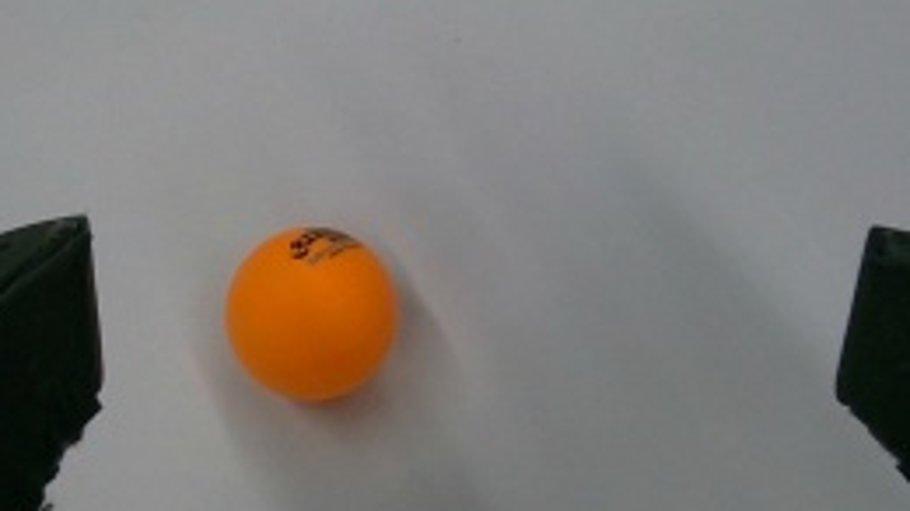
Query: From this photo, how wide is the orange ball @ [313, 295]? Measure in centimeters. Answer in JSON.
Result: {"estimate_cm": 3.8}
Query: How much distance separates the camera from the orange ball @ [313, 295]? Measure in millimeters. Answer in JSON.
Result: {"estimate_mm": 163}
